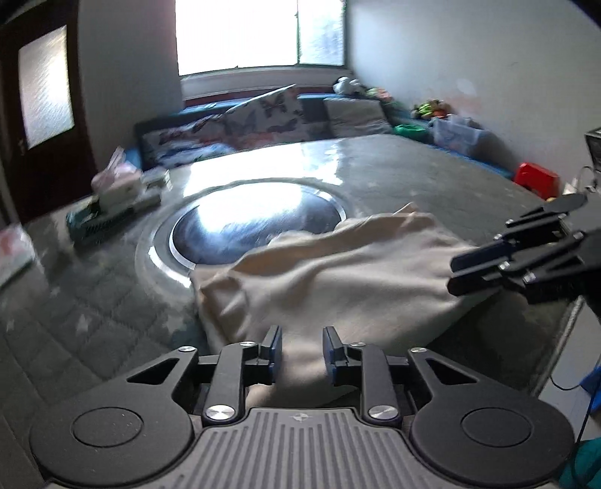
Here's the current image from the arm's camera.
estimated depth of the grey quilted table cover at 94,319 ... 8.5 inches
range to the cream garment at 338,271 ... 8.5 inches
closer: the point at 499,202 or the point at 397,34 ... the point at 499,202
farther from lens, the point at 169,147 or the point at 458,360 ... the point at 169,147
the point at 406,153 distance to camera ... 25.0 inches
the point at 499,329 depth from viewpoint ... 7.9 inches
